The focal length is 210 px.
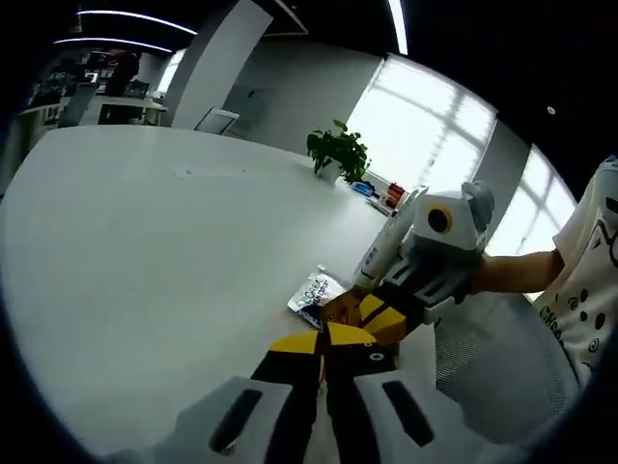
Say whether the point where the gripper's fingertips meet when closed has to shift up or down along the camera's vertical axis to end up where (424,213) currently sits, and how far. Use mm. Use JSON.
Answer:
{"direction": "up", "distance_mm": 69}

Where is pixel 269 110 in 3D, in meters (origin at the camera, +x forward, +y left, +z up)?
(2.614, 0.650, 1.796)

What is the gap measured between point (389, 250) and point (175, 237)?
28.6 cm

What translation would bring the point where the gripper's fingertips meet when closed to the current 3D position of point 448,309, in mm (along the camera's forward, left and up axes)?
(7, -113, -14)

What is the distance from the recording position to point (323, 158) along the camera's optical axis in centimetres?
101.5

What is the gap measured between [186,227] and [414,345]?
0.366 metres

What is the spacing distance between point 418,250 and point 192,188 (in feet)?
1.252

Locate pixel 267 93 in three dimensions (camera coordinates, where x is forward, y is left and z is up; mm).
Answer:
(2547, 696, 2107)

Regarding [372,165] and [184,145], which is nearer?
[184,145]

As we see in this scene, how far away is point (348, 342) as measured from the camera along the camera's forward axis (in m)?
0.079

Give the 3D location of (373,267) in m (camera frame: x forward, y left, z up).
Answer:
(0.285, -0.087, -0.052)

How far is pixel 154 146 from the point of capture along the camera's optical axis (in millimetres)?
413

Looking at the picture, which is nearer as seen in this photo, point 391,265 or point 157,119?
point 391,265

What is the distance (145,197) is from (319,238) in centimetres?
33.2

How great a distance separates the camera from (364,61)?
2.025 m

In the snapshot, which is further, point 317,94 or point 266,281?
point 317,94

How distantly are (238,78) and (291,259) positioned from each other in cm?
373.4

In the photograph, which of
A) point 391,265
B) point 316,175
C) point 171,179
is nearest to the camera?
point 391,265

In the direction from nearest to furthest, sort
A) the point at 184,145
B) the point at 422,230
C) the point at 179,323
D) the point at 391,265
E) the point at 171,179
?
1. the point at 179,323
2. the point at 422,230
3. the point at 391,265
4. the point at 171,179
5. the point at 184,145

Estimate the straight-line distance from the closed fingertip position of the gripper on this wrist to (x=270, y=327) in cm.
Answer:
8.1

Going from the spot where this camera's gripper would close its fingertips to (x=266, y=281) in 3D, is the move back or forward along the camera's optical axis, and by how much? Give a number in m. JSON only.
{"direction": "forward", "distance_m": 0.110}

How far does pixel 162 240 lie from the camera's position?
19.6cm

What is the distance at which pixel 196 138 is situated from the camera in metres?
0.673

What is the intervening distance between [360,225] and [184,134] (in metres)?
0.782

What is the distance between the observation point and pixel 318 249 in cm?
36.4

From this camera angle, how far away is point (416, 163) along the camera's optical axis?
2213mm

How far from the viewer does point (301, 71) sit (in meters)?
2.310
